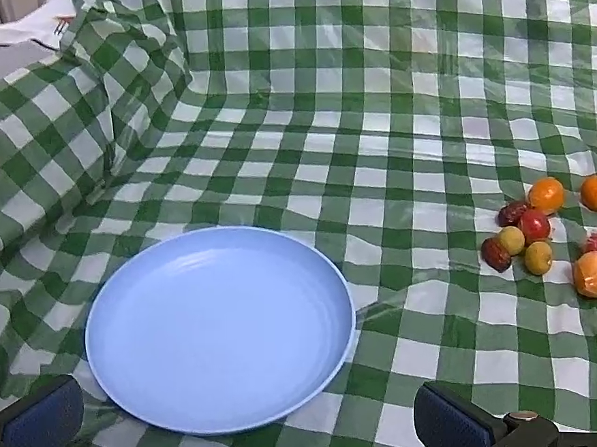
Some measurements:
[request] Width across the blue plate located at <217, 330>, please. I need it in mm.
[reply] 195
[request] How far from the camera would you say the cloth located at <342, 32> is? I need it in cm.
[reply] 58.4
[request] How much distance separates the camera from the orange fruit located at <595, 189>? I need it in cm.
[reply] 42.1
